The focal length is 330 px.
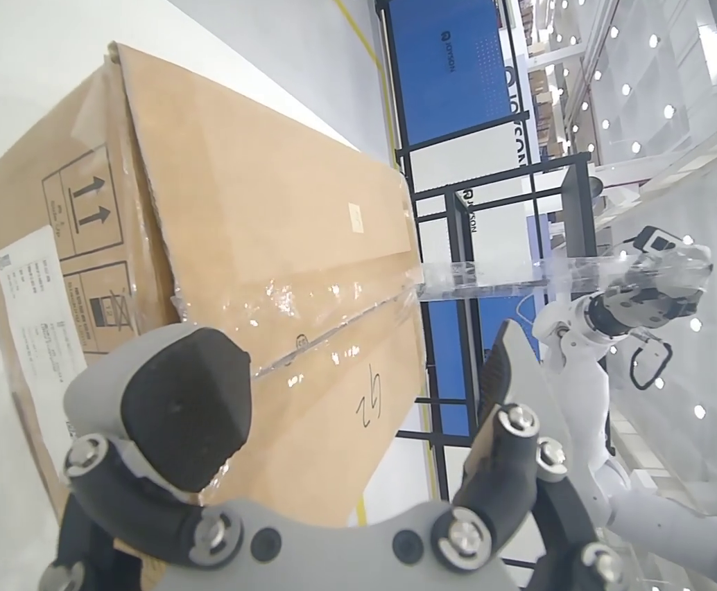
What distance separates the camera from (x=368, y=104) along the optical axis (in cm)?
268.1

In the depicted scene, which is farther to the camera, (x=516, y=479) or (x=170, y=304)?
(x=170, y=304)

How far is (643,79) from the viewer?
3785mm

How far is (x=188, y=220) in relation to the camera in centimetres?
11.3

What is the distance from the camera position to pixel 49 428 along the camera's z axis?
0.160 meters

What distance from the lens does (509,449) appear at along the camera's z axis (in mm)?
71

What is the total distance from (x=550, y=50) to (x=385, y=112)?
2.791 metres

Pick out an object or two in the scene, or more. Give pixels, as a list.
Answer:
- box (277,251)
- tape (504,279)

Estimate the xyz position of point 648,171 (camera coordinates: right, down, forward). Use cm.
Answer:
(333.5, -143.2, 386.4)

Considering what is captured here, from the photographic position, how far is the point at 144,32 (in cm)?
27.0

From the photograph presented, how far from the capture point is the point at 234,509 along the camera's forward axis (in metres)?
0.057

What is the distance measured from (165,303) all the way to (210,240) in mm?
29

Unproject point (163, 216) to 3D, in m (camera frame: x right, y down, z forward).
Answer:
(-0.063, -0.026, 0.104)

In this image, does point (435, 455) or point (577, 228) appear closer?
point (577, 228)

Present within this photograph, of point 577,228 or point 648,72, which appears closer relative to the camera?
point 577,228

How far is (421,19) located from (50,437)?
12.964ft

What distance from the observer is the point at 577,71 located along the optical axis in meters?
4.308

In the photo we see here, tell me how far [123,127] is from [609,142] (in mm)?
5703
